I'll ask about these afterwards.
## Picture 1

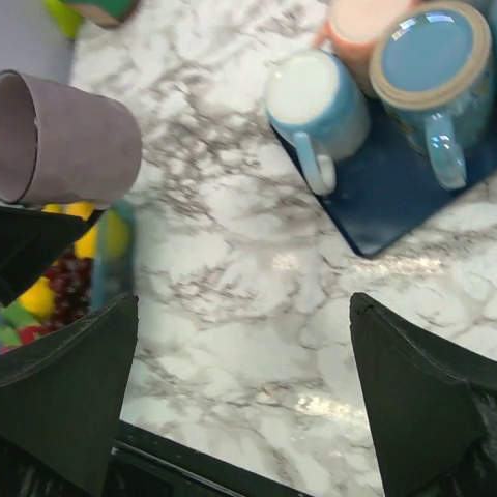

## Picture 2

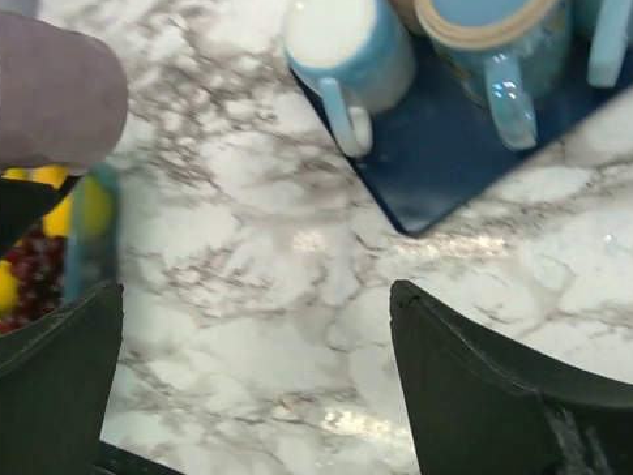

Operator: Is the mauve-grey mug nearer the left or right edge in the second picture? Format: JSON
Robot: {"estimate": "left"}
